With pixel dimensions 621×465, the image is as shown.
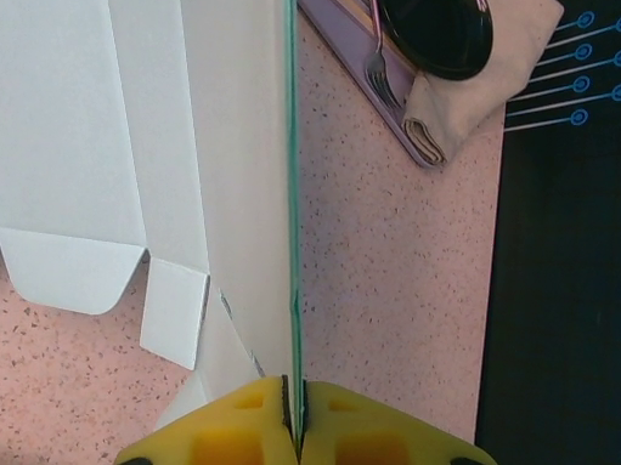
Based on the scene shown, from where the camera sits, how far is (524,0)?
51.8 centimetres

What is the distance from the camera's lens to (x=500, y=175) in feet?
1.900

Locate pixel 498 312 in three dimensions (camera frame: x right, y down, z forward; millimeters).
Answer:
(218, 93, 557)

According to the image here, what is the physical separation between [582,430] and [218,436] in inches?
20.33

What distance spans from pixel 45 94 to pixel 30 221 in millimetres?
67

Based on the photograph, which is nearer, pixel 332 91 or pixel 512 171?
pixel 332 91

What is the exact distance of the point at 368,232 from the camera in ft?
1.485

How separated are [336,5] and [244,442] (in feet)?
1.392

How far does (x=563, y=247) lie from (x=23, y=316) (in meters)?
0.500

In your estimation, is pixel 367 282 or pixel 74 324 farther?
pixel 367 282

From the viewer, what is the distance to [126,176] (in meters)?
0.211

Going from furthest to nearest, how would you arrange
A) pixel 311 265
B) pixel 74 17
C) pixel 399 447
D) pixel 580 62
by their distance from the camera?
pixel 580 62, pixel 311 265, pixel 74 17, pixel 399 447

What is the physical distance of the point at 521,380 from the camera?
0.525 meters

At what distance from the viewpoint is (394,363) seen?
1.553 feet

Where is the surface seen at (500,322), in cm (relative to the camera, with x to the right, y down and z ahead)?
(21.8, 10.3, 55.4)

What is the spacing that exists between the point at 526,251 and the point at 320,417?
526 millimetres

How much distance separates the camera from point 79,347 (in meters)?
0.303

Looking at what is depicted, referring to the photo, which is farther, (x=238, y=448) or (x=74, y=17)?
(x=74, y=17)

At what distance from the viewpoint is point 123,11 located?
0.593ft

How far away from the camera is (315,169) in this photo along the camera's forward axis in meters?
0.415

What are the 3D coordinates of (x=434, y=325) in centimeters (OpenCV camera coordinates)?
(13.1, 9.9, 50.9)

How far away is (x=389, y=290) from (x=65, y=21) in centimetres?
36.2

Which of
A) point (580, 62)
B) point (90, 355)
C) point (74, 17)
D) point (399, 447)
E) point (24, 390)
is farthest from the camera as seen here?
point (580, 62)
